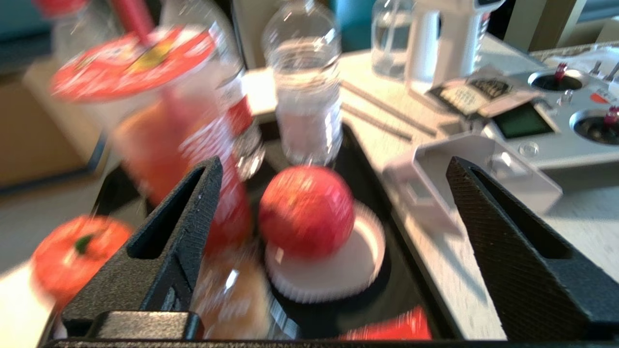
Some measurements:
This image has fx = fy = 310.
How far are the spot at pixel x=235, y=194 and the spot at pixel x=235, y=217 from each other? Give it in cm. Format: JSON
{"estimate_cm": 2.2}

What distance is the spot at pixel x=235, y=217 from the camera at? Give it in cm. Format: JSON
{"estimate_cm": 27.0}

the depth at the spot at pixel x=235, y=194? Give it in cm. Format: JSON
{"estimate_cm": 26.1}

